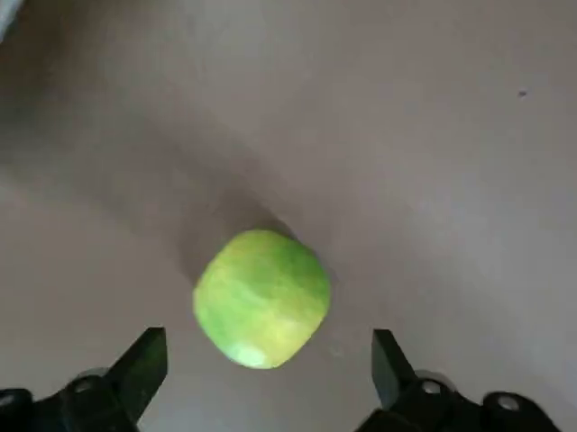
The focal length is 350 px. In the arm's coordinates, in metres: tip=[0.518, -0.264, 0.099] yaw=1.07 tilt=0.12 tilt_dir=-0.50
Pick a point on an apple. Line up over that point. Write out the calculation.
Apple: at (261, 297)
Going straight down, the gripper lands at: (275, 299)
Gap right in the picture ≈ -0.008 m
Gap up in the picture ≈ 0.002 m
Picture right, in the arm's axes = (cos(yaw), sin(yaw)) = (cos(1.07), sin(1.07)) = (0.480, 0.877)
Picture up, in the arm's axes = (-sin(yaw), cos(yaw)) = (-0.877, 0.480)
Move = gap right · picture right + gap up · picture up = -0.008 · (0.480, 0.877) + 0.002 · (-0.877, 0.480) = (-0.006, -0.006) m
Target = tip + move = (0.518, -0.264) + (-0.006, -0.006) = (0.512, -0.270) m
Length of the move = √((-0.006)² + (-0.006)²) = 0.008 m
Lined up to begin with (within 0.02 m)? 0.008 < 0.02, so yes
